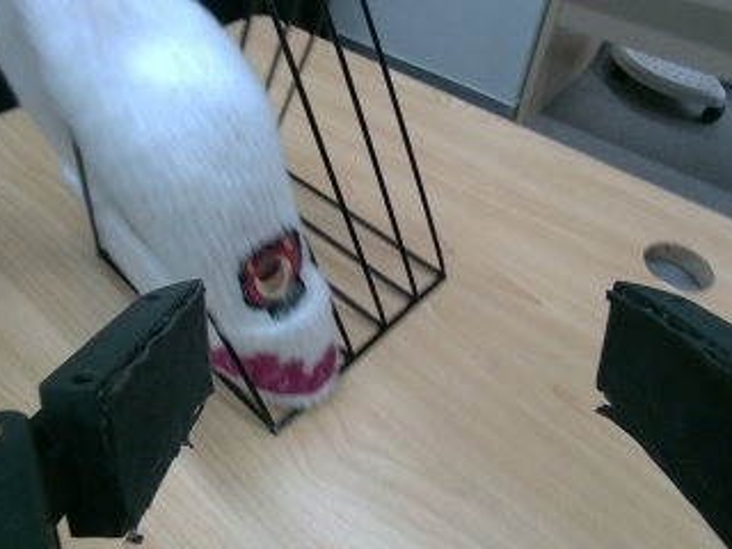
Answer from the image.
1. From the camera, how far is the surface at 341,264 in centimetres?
Approximately 35.5 cm.
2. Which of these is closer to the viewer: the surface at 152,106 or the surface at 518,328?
the surface at 152,106
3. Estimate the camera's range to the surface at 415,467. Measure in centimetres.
Depth: 26.4 cm.
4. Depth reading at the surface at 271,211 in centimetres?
Somewhere near 20.8 cm.
